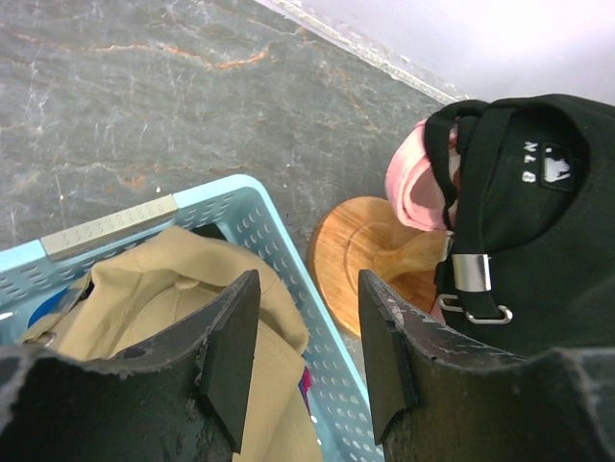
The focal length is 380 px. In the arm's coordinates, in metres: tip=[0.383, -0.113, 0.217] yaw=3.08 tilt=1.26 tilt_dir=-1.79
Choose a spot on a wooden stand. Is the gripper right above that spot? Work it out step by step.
Wooden stand: at (359, 236)
Spot straight below the gripper: (202, 325)
Error right in the image ≈ 0.143 m
Error up in the image ≈ 0.092 m
Image right, in the arm's axes = (cos(yaw), sin(yaw)) = (cos(3.08), sin(3.08)) = (-0.998, 0.062)
Image up, in the arm's axes = (-sin(yaw), cos(yaw)) = (-0.062, -0.998)
Move = error right * image right + error up * image up = 0.143 * (-0.998, 0.062) + 0.092 * (-0.062, -0.998) = (-0.148, -0.083) m
New position = tip + move = (0.383, -0.113) + (-0.148, -0.083) = (0.235, -0.196) m
Distance to move = sqrt((-0.148)^2 + (-0.083)^2) = 0.170 m
Lined up (within 0.02 m)? 0.170 >= 0.02, so no
